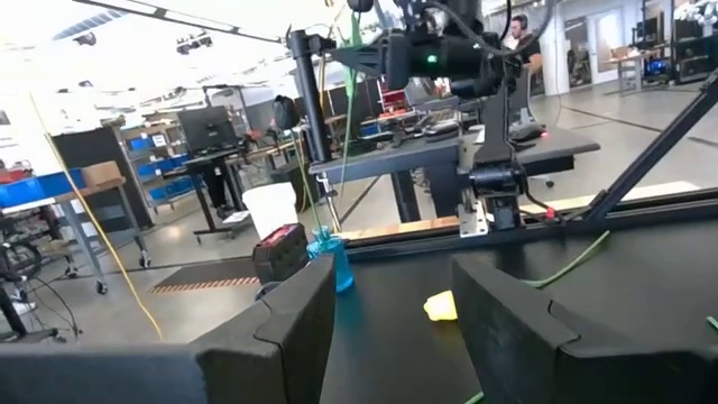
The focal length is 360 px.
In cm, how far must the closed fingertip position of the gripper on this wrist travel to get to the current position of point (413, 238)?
63.7

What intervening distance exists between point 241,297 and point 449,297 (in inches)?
94.91

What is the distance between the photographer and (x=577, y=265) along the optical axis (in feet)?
1.703

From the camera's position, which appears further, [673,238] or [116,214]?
[116,214]

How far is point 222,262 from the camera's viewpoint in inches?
134.45

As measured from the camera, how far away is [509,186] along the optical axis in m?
0.615

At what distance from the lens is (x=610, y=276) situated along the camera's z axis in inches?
18.69

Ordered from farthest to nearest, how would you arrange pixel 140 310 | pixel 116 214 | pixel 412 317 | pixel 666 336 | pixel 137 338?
pixel 116 214 > pixel 140 310 > pixel 137 338 > pixel 412 317 > pixel 666 336

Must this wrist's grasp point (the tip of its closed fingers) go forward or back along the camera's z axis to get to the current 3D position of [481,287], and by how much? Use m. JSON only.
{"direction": "back", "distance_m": 0.025}

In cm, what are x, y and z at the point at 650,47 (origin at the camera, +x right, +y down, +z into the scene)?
(376.6, -206.2, 470.3)

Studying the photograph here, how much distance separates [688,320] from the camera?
0.374 meters

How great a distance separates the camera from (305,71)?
1082 millimetres

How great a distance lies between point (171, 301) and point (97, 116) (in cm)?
348.5

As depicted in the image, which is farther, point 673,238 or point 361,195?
point 361,195

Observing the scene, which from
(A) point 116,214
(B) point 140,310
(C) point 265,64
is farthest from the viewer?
(C) point 265,64

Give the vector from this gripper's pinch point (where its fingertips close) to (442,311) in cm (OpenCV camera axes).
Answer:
(9.2, 11.6, 35.4)

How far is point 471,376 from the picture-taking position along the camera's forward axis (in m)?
0.374

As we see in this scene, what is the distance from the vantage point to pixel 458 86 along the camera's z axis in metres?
0.542

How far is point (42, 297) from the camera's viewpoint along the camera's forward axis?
3.446m

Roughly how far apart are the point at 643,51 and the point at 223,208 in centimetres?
581.1

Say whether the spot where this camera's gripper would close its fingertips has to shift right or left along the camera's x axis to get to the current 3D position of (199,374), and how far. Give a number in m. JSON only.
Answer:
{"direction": "left", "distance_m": 0.026}

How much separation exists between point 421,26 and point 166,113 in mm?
5551

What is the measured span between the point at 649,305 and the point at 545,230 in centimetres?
22.5

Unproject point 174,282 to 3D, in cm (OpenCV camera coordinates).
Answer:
(-166.4, 68.1, 320.2)

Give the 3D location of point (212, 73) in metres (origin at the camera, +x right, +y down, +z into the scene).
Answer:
(-2.129, -1.874, 5.141)

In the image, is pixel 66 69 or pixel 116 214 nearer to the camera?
pixel 116 214

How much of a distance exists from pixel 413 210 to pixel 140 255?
3351 millimetres
